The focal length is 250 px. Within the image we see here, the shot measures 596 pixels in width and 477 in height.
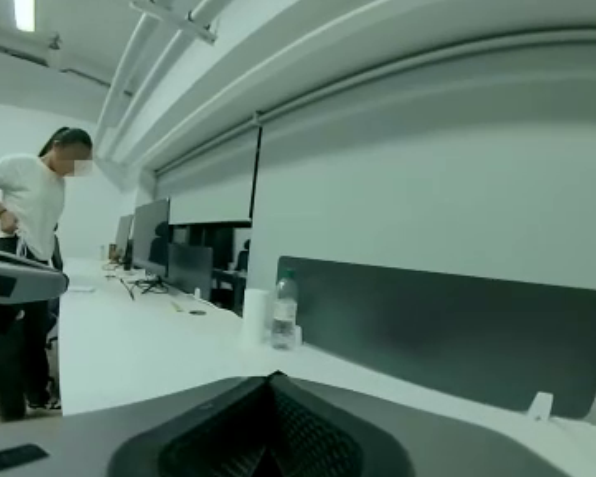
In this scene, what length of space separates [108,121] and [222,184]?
4.306 ft

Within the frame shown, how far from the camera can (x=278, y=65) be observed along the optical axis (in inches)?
38.27

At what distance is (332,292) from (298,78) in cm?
93.7

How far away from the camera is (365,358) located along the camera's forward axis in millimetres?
550

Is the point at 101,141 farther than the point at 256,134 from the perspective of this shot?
Yes

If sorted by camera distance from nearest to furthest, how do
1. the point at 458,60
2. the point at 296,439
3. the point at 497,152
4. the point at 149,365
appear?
the point at 296,439
the point at 149,365
the point at 497,152
the point at 458,60

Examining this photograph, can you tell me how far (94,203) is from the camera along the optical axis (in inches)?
97.30

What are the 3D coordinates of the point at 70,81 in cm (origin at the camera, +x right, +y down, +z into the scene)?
(-295.8, -217.4, 226.9)

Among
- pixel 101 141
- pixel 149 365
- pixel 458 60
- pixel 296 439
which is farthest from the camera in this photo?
pixel 101 141

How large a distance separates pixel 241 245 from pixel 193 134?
4.203ft

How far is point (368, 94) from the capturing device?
36.01 inches

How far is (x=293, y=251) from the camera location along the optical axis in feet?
3.558

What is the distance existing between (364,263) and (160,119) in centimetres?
189.7

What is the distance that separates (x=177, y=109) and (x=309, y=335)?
179.0 centimetres

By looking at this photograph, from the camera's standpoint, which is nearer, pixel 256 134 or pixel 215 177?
pixel 256 134

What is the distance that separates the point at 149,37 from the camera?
36.54 inches

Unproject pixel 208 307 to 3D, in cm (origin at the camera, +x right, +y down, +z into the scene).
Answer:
(-36.6, 28.5, 96.3)

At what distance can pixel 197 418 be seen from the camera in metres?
0.063

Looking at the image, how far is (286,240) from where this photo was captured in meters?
1.117

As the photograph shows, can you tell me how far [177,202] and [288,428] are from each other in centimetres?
223.3

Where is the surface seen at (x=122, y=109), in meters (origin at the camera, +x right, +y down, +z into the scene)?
(-2.405, -1.860, 2.839)

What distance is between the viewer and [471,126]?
0.669m
